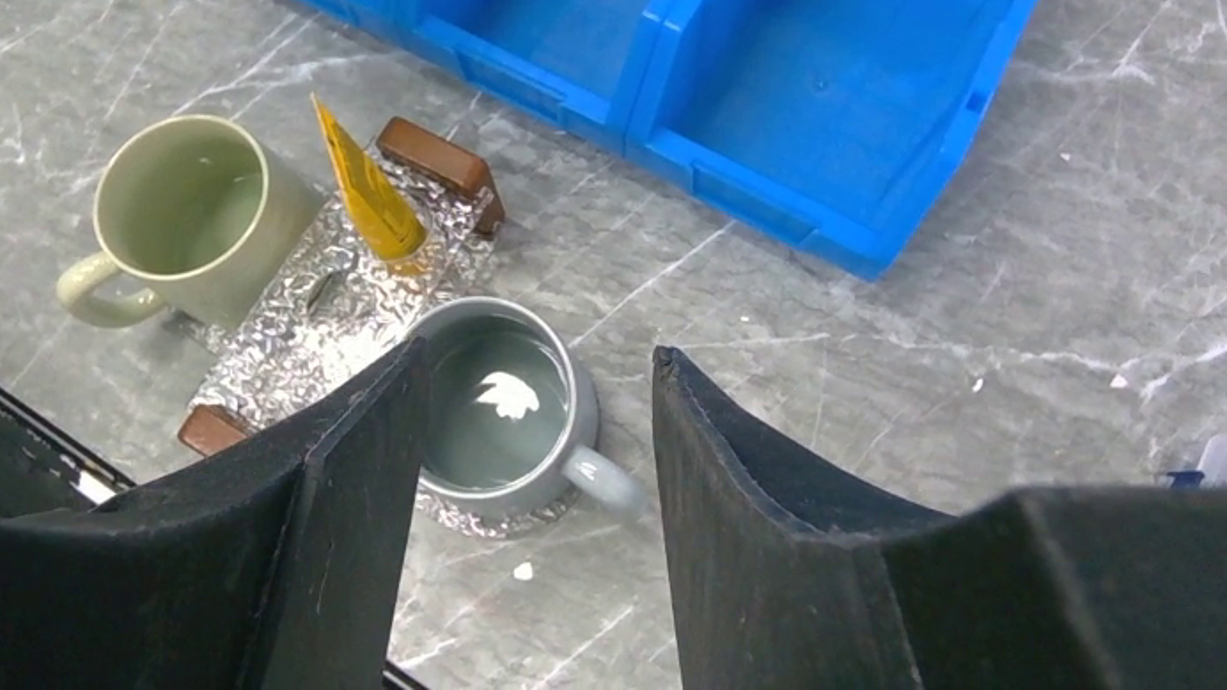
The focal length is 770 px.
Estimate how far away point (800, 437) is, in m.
0.414
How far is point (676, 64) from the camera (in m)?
0.389
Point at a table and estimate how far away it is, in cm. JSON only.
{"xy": [1041, 247], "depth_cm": 43.8}
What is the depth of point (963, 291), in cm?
43.3
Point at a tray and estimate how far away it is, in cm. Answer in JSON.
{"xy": [314, 318], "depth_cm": 38.1}
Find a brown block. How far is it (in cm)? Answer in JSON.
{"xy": [438, 158], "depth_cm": 39.3}
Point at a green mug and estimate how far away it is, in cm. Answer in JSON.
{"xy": [181, 203], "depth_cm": 43.9}
